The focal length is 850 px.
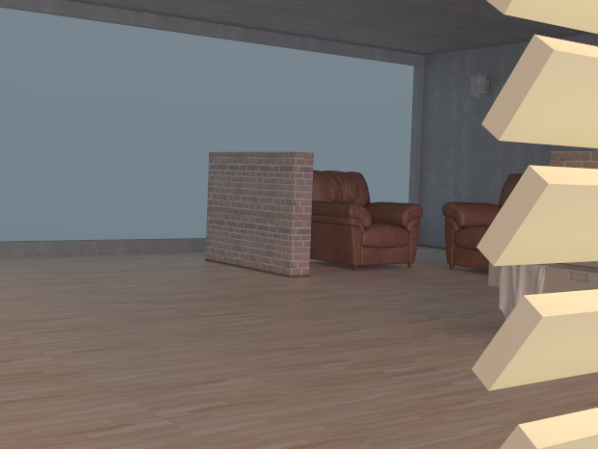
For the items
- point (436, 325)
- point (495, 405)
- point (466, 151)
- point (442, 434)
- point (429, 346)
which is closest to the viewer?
point (442, 434)

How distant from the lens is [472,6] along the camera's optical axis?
7810 mm

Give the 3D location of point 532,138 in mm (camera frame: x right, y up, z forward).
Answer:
(123, 46, 451)

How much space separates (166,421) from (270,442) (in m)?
0.41

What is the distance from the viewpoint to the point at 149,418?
2.98 meters

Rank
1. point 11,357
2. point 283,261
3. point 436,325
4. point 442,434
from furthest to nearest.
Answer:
point 283,261, point 436,325, point 11,357, point 442,434

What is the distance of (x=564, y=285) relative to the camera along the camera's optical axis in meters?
4.23

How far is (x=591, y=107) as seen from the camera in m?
0.46

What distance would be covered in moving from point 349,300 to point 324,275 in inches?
57.9

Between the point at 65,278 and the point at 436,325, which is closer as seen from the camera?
the point at 436,325

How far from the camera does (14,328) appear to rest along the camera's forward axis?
14.8 ft

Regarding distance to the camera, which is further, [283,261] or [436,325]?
[283,261]

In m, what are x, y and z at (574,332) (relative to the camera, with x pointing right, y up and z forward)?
(0.14, -0.06, 0.45)

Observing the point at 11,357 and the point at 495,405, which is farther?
the point at 11,357

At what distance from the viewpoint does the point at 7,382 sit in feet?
11.1

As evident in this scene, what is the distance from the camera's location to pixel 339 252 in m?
8.03

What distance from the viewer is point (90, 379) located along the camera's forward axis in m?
3.50

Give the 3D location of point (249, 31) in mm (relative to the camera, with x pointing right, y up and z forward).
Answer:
(-546, 2146, 9407)

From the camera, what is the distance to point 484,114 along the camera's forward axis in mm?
10217

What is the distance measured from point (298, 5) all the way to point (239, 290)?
3.11 m

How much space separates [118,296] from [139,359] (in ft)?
6.45

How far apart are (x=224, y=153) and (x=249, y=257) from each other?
105 centimetres

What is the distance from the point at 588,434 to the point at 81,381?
127 inches
